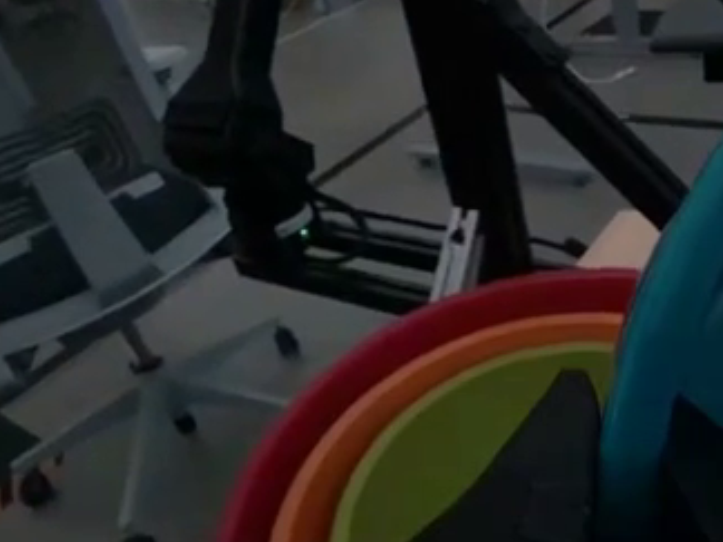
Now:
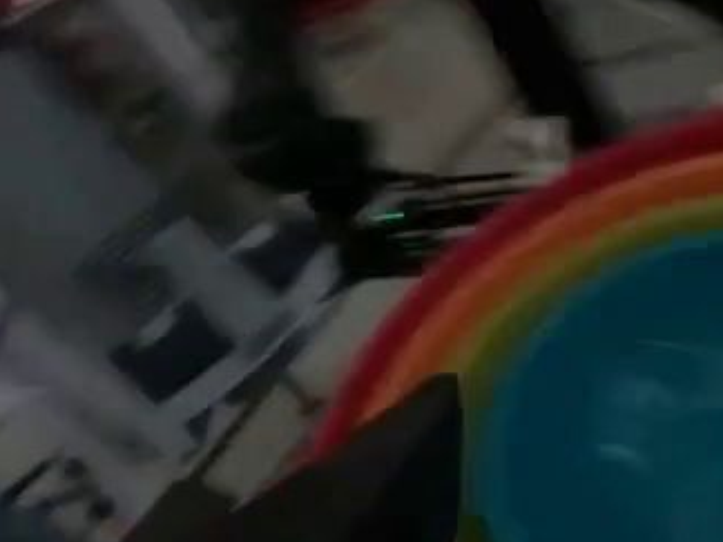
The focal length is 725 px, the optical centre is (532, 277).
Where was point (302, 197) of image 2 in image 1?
[220, 193]
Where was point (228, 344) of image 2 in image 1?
[82, 285]
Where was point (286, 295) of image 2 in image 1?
[156, 253]
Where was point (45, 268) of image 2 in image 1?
out of view
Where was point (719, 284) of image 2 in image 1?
hidden
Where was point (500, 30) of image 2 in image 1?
[451, 133]
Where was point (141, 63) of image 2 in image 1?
out of view
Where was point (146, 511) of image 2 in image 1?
out of view
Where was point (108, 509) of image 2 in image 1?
out of view
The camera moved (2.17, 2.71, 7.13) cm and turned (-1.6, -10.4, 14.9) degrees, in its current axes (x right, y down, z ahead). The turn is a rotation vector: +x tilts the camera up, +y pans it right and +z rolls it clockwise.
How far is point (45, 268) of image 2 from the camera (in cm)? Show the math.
Same point in image 1: out of view, so can't triangulate
Estimated depth ≈ 116.5 cm
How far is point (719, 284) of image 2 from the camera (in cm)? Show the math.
Same point in image 1: hidden, so can't triangulate
Estimated depth ≈ 23.0 cm
